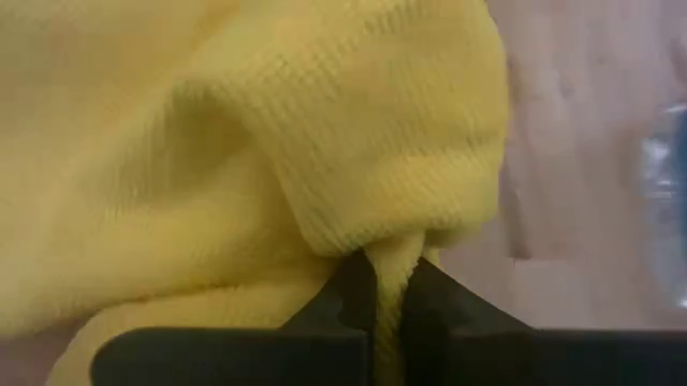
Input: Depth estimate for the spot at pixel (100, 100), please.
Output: ~4.3 in
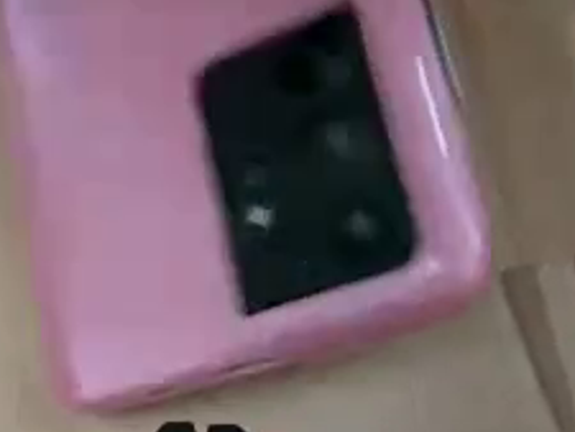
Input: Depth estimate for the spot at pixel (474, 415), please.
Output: ~5.2 in
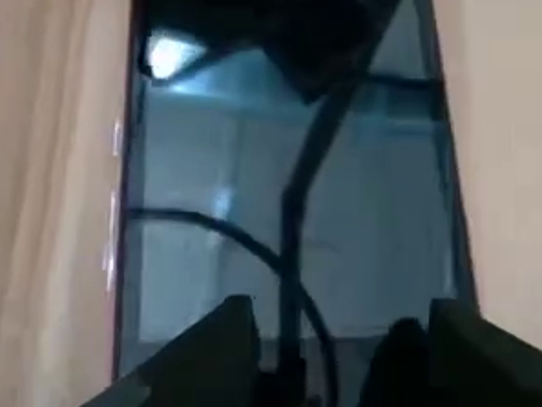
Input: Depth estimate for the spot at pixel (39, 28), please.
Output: ~5.4 in
